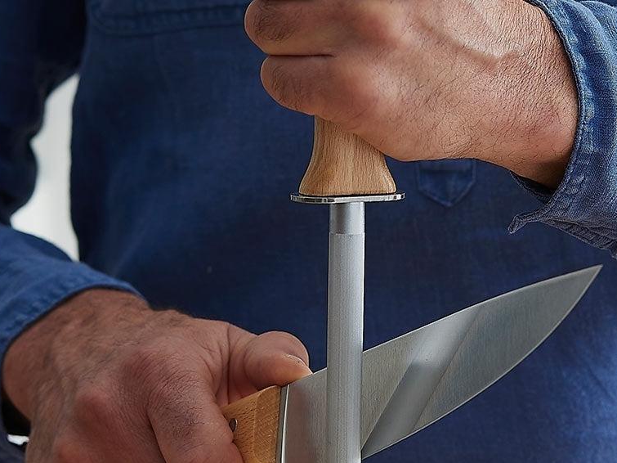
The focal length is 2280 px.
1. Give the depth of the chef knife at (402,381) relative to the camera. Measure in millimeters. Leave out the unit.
864
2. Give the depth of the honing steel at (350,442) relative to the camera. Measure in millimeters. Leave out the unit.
878
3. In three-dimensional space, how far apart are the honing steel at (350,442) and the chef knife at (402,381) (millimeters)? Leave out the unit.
32
